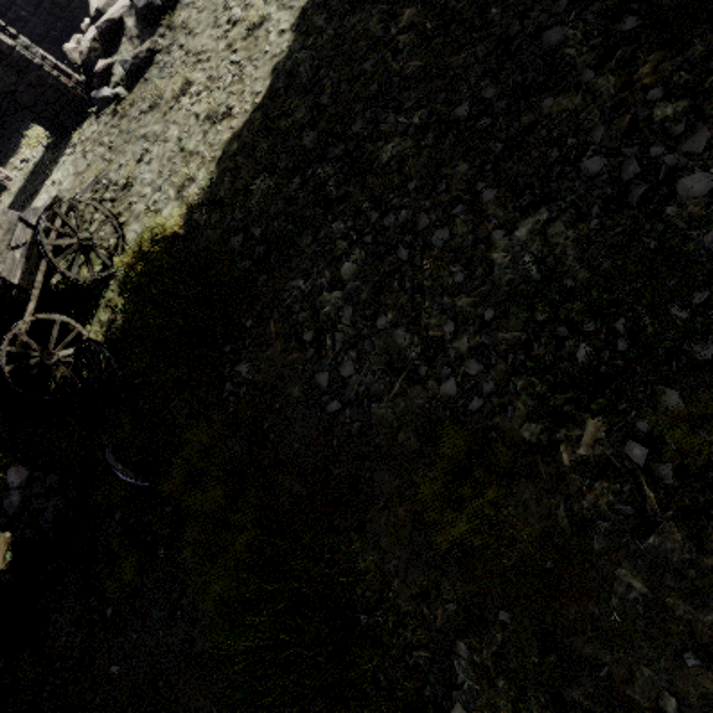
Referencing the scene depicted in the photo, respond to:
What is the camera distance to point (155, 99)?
10045 millimetres

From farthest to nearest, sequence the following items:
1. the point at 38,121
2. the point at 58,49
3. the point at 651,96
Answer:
the point at 58,49 > the point at 38,121 > the point at 651,96

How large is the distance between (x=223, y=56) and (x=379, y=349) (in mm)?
6667

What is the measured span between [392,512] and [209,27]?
9275 mm

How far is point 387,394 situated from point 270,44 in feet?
20.6

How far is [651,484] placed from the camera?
354 cm

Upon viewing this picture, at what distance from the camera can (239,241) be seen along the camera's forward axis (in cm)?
702

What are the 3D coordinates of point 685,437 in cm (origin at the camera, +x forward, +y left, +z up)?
(344, -198, -48)

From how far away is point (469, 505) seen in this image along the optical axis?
13.3ft

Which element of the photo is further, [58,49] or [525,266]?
[58,49]

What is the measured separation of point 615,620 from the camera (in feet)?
11.0

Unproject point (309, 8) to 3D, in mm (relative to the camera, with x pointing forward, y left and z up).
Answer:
(8132, 659, 5097)

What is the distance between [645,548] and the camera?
3.44m

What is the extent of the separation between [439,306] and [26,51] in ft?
33.9

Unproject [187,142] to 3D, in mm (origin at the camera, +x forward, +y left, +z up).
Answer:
(8779, 2586, 3322)

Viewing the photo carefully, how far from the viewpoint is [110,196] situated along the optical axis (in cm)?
957

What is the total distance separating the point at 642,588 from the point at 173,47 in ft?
36.7

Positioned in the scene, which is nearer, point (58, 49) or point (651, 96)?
point (651, 96)

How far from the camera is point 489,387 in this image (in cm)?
440

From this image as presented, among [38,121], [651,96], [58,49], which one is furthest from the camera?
[58,49]

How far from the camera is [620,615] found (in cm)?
340

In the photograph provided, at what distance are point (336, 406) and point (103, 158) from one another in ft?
25.6
